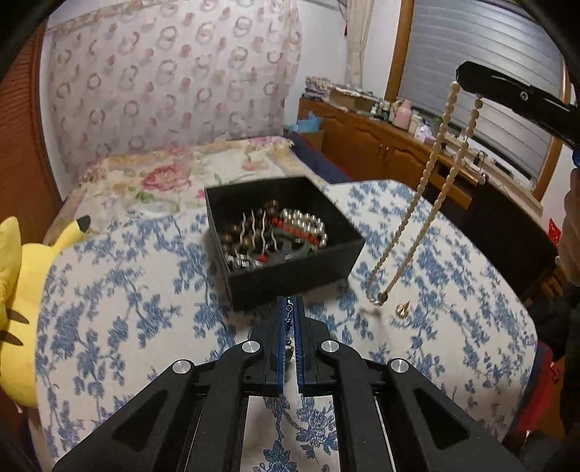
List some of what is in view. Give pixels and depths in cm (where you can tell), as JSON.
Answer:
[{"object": "wooden dresser", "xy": [381, 145], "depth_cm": 135.5}, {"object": "blue-flowered cloth", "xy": [127, 291], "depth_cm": 18.5}, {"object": "pearl necklace", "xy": [431, 160]}, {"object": "small dangling earring", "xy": [289, 320]}, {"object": "yellow plush toy", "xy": [18, 309]}, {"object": "black box", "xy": [290, 281], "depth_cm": 19.1}]

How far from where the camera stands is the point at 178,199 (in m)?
0.758

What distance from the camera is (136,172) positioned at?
91.7 cm

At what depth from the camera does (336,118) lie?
1.620 m

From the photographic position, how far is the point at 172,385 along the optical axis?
0.180 ft

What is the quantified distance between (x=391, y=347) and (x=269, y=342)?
0.155m

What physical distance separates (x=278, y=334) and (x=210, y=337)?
0.369ft

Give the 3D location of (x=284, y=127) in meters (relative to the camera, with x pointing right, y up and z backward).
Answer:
(-0.049, 1.139, -1.911)

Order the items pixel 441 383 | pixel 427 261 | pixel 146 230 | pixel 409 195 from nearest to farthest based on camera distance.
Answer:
1. pixel 441 383
2. pixel 146 230
3. pixel 427 261
4. pixel 409 195

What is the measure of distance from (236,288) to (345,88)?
1918mm

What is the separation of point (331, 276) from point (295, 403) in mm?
125

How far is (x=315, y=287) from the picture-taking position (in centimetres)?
22.0

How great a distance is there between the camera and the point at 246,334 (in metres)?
0.179

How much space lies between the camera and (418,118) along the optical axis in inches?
48.15

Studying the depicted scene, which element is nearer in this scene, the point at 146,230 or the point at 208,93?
the point at 146,230

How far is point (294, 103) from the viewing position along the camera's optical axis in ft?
6.355

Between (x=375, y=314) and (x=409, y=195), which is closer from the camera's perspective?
(x=375, y=314)

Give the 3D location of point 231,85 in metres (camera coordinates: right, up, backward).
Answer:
(-0.513, 1.410, -1.523)
